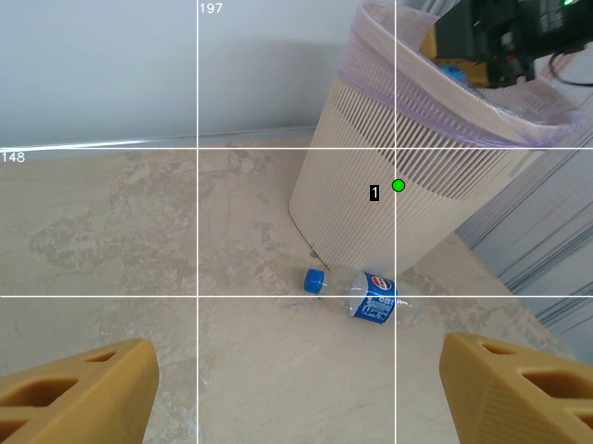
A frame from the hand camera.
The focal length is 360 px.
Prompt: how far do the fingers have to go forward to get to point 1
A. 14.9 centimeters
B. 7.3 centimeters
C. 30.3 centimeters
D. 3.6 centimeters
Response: C

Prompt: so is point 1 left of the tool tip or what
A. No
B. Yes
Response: A

